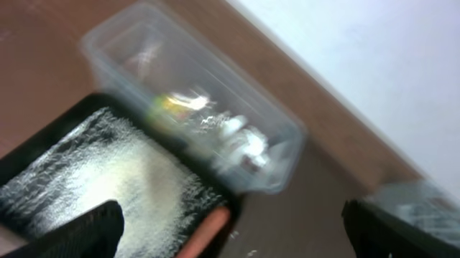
Is the separation between the black tray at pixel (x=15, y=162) and the tool tip below 100 mm? Answer in JSON.
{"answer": false}

